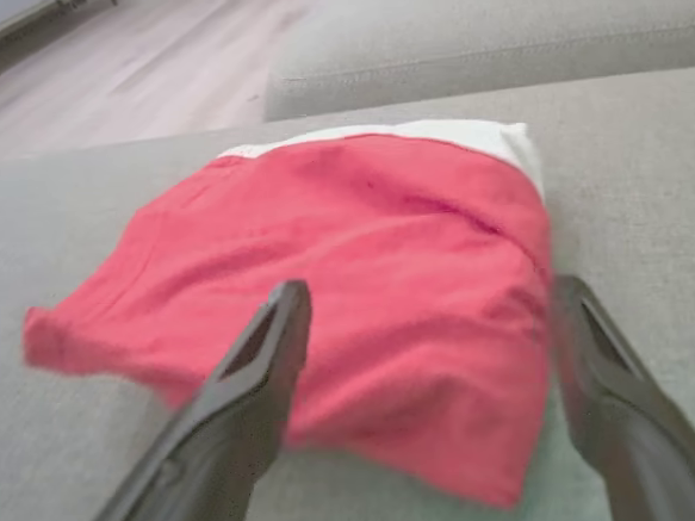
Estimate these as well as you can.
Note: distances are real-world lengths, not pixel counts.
how far is it the spot at (219, 55) to the spot at (337, 368)
Answer:
196 centimeters
Is the spot at (37, 19) out past 100 centimeters from the camera? Write 1 for yes and 0 for no.
Answer:
1
How far from the camera would you say the spot at (485, 487) is?
Answer:
15 centimeters
What's the camera depth reading for the spot at (337, 368)?
Answer:
16 centimeters
what depth is the spot at (464, 91) at
Answer:
57 centimeters
For the spot at (219, 55) and the spot at (399, 49), which is farther from the camera?
Answer:
The spot at (219, 55)
